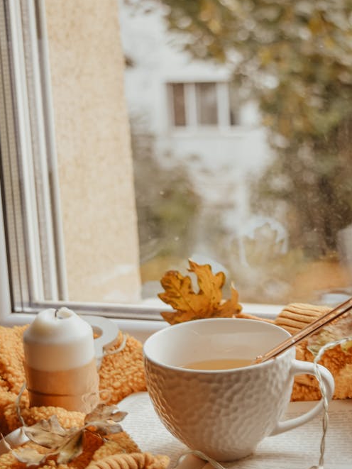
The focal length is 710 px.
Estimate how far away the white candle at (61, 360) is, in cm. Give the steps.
Opposite edges: (62, 307), (62, 408)
Physical size ≈ 10.1 cm
Apparent size = 408 − 307 = 101 px
Distance = focal length × physical size ÷ apparent size = 710 × 10.1 ÷ 101 = 71.0 cm
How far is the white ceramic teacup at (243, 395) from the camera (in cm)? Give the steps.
Opposite edges: (151, 402), (322, 402)
Physical size ≈ 14.8 cm
Apparent size = 322 − 151 = 171 px
Distance = focal length × physical size ÷ apparent size = 710 × 14.8 ÷ 171 = 61.5 cm
